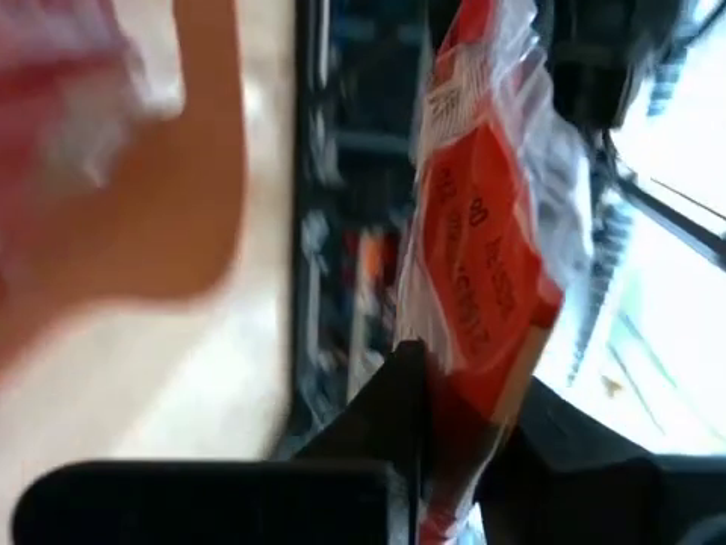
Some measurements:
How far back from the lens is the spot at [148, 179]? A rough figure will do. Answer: About 19cm.
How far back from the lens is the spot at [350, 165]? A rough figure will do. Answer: About 70cm.
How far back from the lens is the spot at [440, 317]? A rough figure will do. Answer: About 8cm.
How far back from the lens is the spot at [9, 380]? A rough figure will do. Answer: About 24cm.
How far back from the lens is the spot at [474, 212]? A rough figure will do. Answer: About 8cm.
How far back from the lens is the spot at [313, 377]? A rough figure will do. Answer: About 89cm.
